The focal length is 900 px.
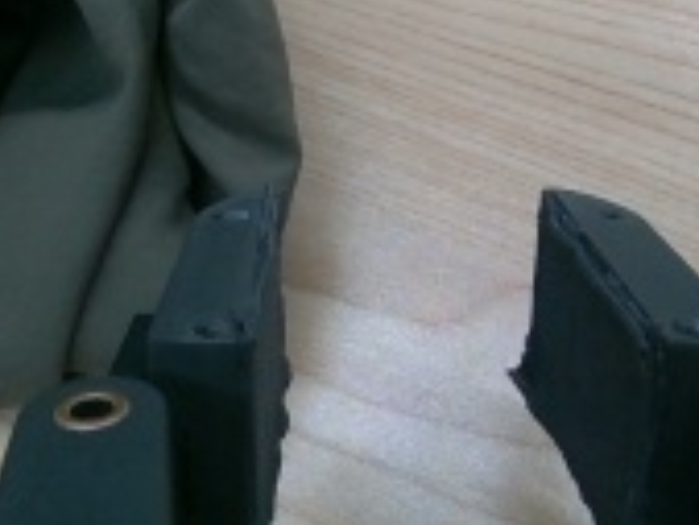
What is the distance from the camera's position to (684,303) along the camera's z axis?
3.02 inches

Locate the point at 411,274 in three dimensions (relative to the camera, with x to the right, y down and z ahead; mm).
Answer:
(10, 2, 152)

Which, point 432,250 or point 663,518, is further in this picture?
point 432,250

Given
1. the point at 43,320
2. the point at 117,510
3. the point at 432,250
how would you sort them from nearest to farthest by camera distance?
the point at 117,510, the point at 43,320, the point at 432,250

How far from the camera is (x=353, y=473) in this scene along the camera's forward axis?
13.8 centimetres

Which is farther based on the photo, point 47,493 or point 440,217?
point 440,217

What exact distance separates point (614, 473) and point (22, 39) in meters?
0.126

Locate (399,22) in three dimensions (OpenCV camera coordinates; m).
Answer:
(0.010, -0.048, 0.177)

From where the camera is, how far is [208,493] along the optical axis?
72 millimetres

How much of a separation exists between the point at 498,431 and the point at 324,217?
0.158 feet

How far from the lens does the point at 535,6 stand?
174mm

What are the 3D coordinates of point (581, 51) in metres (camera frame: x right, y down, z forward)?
(0.044, -0.040, 0.168)

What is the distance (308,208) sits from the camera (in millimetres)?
161

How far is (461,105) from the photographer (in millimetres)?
166

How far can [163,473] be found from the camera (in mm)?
61

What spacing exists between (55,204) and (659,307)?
9.1cm

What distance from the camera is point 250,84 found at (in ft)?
0.445

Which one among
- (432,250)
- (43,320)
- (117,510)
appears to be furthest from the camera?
(432,250)

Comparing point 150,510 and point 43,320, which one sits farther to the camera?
point 43,320

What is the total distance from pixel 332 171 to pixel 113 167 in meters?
0.044

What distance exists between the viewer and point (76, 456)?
6.2 centimetres

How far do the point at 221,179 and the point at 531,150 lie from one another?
0.186 ft

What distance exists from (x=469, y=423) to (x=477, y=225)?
0.035 m
